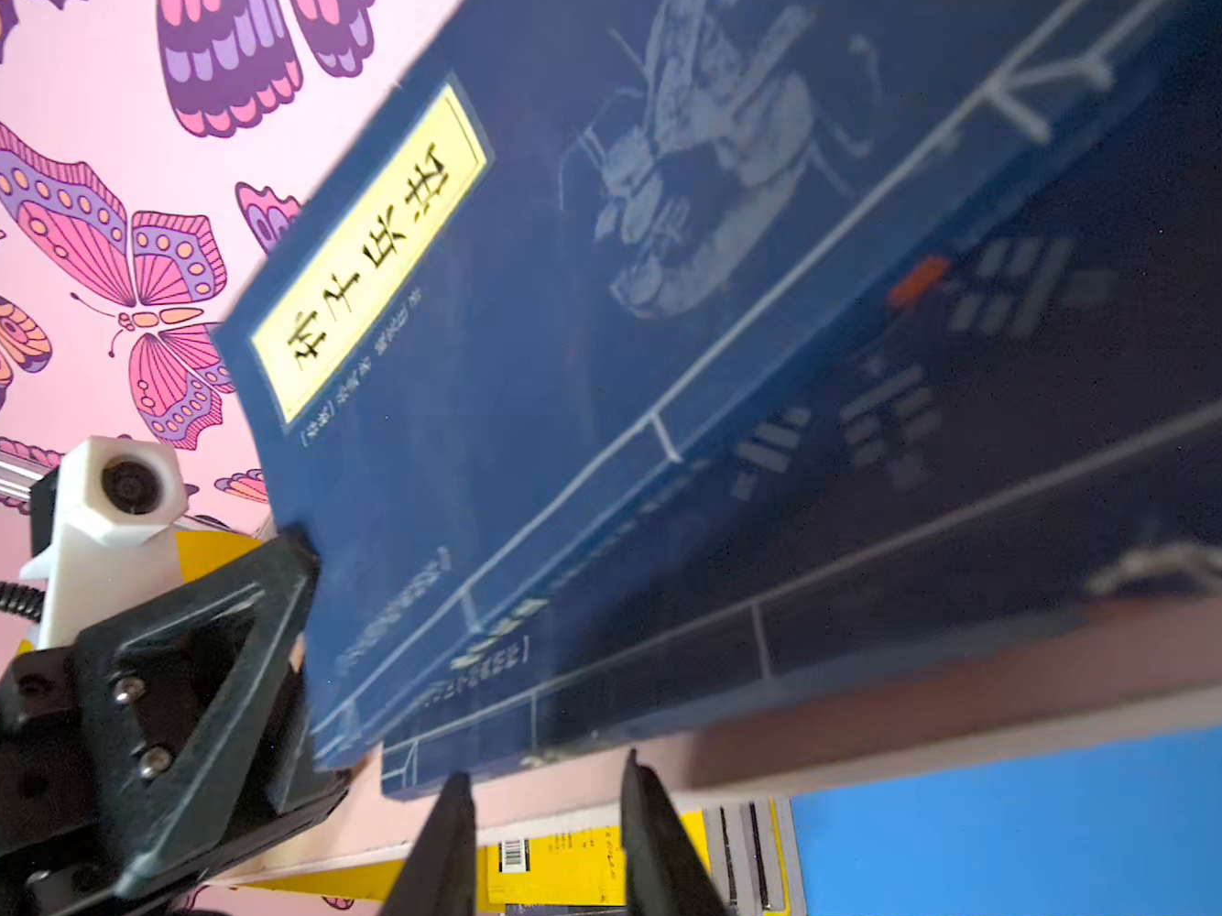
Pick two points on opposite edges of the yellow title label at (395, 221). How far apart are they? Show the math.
Actual span ≈ 9.0 cm
Opposite edges: (270, 384), (472, 123)
Apparent span = √((472 − 270)² + (384 − 123)²) = 330 px
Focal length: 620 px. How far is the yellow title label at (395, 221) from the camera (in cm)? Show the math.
Distance = focal length × actual span ÷ apparent span = 620 × 9.0 ÷ 330 = 16.9 cm
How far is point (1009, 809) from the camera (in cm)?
27.8
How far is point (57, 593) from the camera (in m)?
0.200
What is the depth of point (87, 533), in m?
0.210
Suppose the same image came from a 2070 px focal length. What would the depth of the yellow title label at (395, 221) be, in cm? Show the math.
Distance = focal length × actual span ÷ apparent span = 2070 × 9.0 ÷ 330 = 56.5 cm
